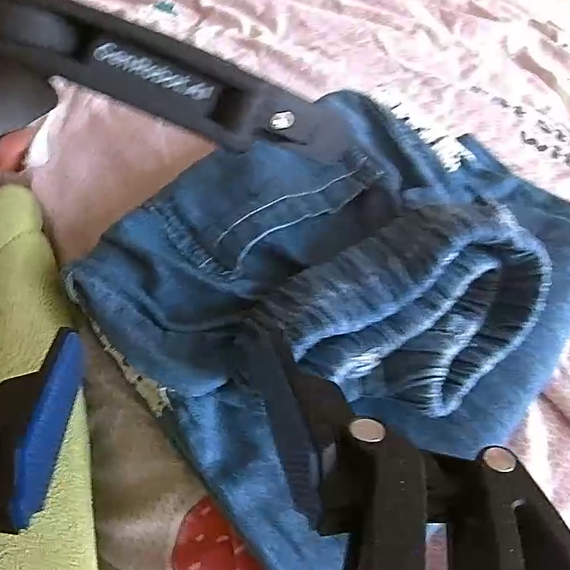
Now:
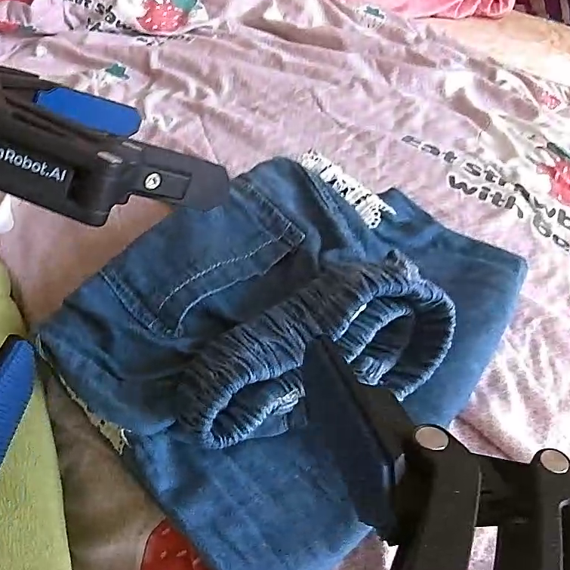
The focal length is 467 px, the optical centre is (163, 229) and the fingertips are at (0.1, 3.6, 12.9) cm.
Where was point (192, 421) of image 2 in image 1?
[250, 381]
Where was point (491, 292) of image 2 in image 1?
out of view
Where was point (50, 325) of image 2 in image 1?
[84, 262]
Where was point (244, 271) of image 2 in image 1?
[314, 207]
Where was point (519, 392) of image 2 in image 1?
out of view
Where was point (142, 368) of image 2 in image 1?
[191, 316]
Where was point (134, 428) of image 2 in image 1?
[179, 387]
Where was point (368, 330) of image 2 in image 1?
[457, 281]
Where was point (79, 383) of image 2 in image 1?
[116, 331]
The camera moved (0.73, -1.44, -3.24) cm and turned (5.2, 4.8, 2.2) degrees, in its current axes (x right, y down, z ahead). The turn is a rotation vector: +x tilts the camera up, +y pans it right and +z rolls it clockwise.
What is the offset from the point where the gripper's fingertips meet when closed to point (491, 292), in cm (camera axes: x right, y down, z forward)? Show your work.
Match in image 1: out of view, so can't triangulate
Depth by eye ≈ 20.6 cm
Right of the camera ≈ 17.8 cm
Down from the camera ≈ 3.4 cm
From the fingertips = (right, down, depth) - fingertips = (17.8, 3.4, 20.6) - (0.1, 3.6, 12.9) = (17.7, -0.2, 7.7) cm
Would closing now pinch that exact spot? no
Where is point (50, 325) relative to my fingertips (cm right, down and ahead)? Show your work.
Match in image 1: (84, 262)
Lens distortion: too large to triangulate
Depth by eye ≈ 22.1 cm
Right of the camera ≈ -5.5 cm
Down from the camera ≈ 4.7 cm
From the fingertips = (right, down, depth) - fingertips = (-5.5, 4.7, 22.1) - (0.1, 3.6, 12.9) = (-5.6, 1.1, 9.2) cm
Would closing now pinch that exact spot? no
